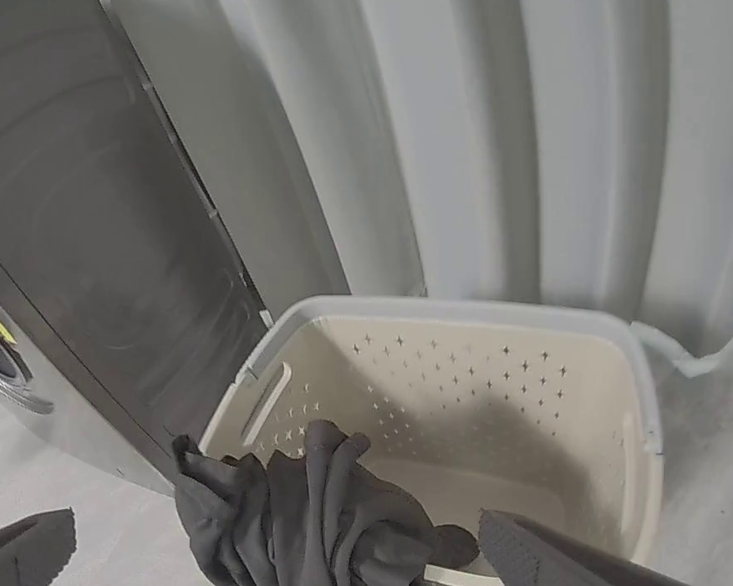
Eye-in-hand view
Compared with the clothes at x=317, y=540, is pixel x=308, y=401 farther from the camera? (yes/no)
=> yes
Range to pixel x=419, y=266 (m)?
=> 0.843 metres
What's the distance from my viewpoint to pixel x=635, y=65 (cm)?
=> 44.7 centimetres
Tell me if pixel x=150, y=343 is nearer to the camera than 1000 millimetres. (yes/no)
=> yes
